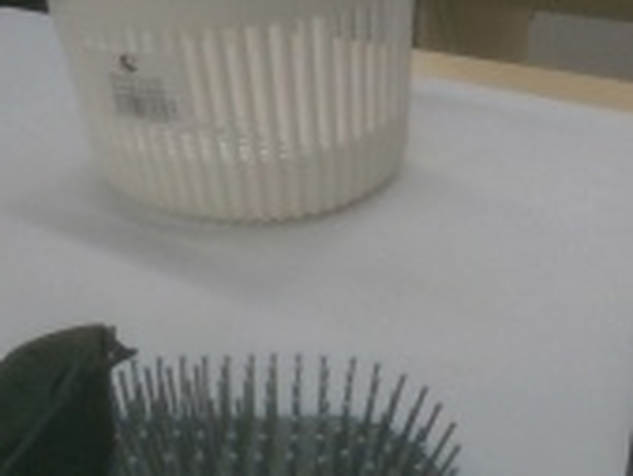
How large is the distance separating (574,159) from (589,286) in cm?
10.6

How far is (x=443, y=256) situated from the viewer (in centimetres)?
31.5

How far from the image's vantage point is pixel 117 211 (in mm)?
367

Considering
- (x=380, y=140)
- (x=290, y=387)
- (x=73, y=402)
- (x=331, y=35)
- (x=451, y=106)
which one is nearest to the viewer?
(x=73, y=402)

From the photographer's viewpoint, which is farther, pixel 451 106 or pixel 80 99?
pixel 451 106

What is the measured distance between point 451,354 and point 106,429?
0.18 meters

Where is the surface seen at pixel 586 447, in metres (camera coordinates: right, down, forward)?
(0.075, 0.058, 0.222)

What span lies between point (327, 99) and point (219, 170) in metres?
0.05

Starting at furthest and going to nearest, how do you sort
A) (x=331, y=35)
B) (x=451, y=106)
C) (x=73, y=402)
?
(x=451, y=106) → (x=331, y=35) → (x=73, y=402)

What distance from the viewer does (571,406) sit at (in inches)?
9.36

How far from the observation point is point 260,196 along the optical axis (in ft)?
1.10

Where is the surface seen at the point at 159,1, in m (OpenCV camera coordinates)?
(-0.056, -0.083, 0.296)

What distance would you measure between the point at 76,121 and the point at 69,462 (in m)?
0.41

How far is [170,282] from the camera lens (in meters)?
0.31

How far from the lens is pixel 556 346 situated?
26.3 cm

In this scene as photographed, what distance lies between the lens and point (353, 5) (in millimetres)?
303

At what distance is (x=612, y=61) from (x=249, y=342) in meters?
2.47

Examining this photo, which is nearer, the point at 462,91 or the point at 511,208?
the point at 511,208

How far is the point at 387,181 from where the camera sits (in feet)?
1.18

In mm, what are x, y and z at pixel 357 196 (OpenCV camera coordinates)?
(17, -17, 347)

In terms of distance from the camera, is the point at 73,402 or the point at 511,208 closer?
the point at 73,402

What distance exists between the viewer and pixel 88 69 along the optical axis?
33.3 centimetres

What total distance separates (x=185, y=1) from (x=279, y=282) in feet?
0.34
